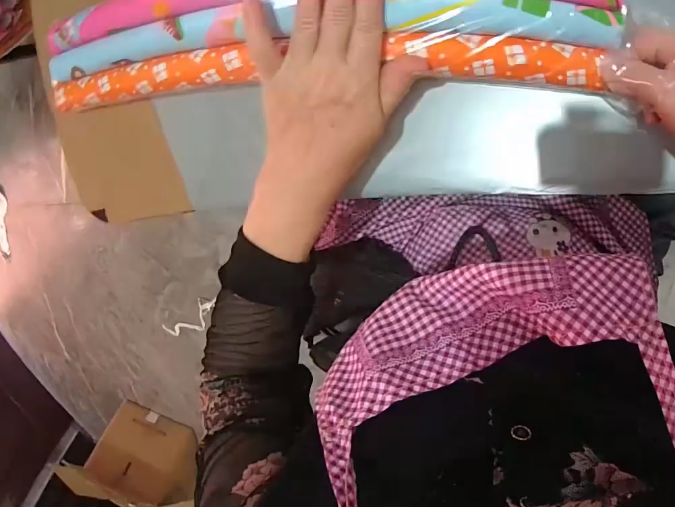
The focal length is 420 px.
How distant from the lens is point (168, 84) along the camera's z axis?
11.36 inches

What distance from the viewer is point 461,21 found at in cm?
22.7

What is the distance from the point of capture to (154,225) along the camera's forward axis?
1.050 m

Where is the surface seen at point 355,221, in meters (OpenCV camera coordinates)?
(0.017, -0.030, 0.393)

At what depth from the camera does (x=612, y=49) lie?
0.205 m

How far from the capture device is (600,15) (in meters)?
0.194

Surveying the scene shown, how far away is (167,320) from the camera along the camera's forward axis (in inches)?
49.47

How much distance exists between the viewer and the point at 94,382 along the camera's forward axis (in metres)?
1.573

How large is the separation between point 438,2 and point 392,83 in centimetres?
6.2

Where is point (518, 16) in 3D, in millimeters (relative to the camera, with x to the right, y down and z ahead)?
(108, -151, 212)

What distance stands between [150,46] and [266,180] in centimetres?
14.6

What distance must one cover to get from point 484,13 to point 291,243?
0.205 metres

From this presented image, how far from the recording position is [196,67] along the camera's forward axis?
276 millimetres

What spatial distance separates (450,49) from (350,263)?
224 mm

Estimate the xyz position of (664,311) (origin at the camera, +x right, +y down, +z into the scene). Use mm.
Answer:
(809, 148, 797)

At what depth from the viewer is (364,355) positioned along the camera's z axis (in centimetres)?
25.4
